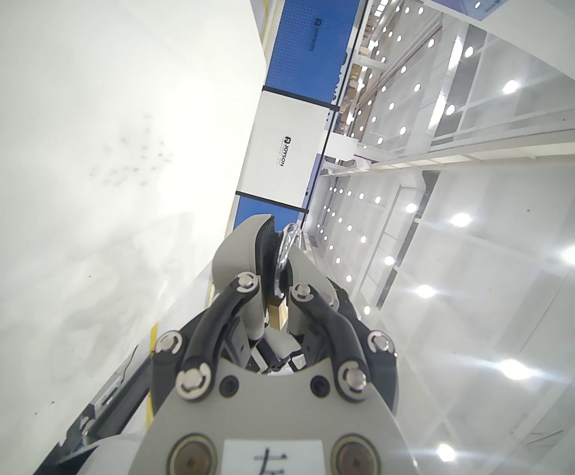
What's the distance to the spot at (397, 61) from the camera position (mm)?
10026
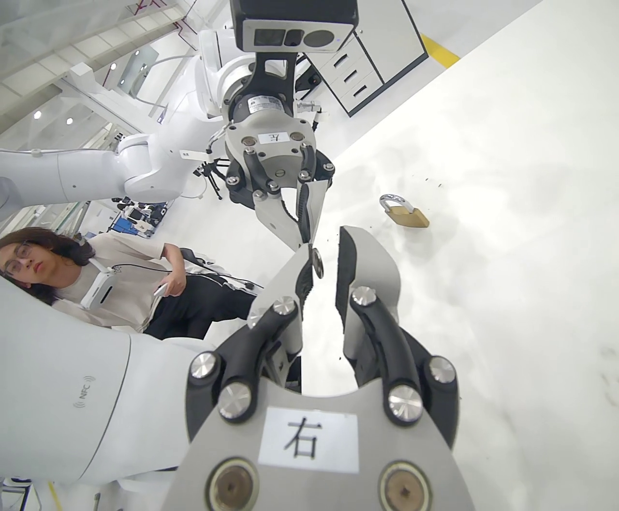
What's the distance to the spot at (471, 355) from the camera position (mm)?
183
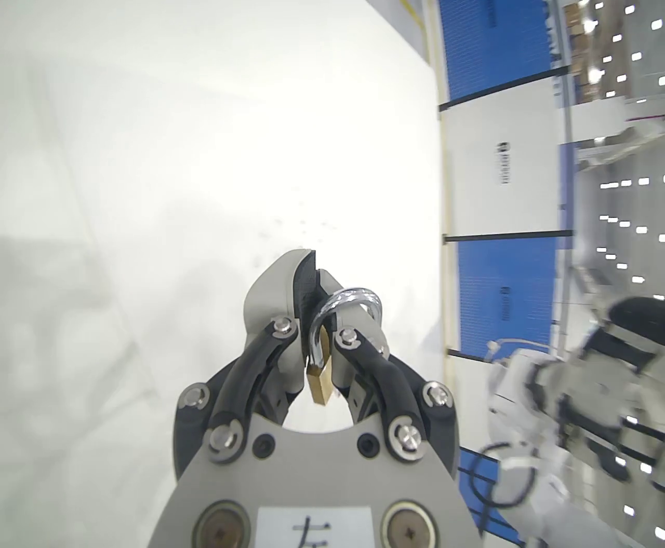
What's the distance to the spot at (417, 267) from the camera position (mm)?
508
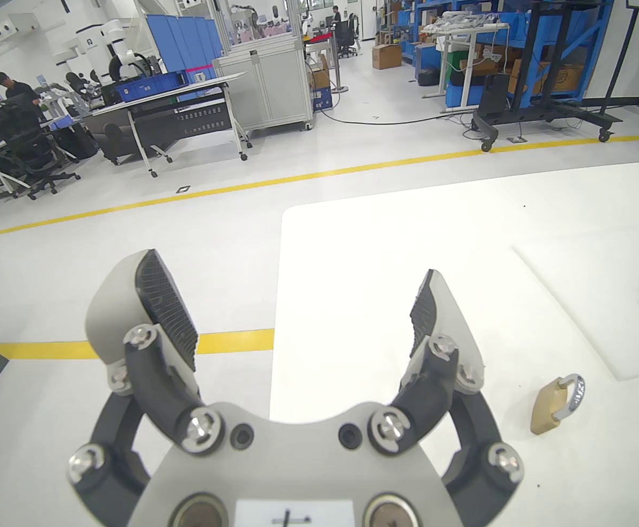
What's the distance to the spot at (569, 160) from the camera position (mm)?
1759
